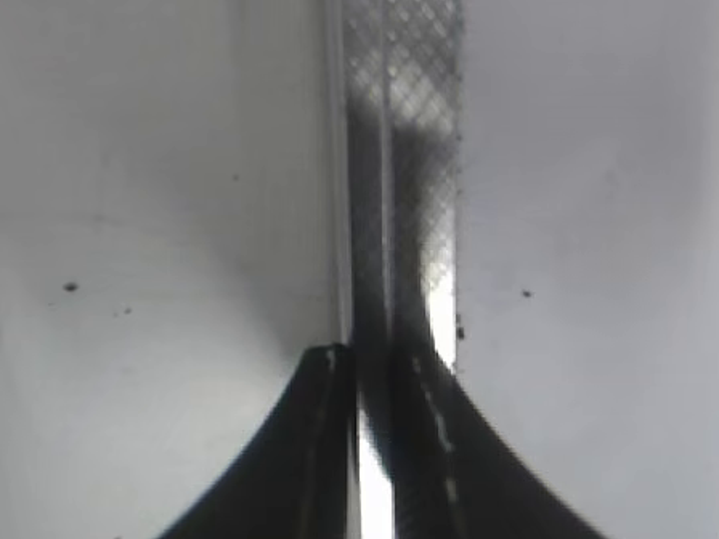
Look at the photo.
Q1. Checking: how far is the point at (414, 185) from my camera right now? Reply in plain English.
A1. Maybe 4.6in.

Q2. Does the point at (350, 114) appear deeper in the image than the point at (318, 466)?
A2. Yes.

Q3. How far do you reckon the point at (0, 182) is from the point at (429, 228)? Reply in plain English.
A3. They're about 2.5in apart.

Q4. Tell me whether the point at (483, 284) is closer to the camera than the point at (400, 506).
A4. No.

Q5. What distance separates the point at (0, 182) from the camera? Reply in plain English.
A5. It's about 4.6in away.

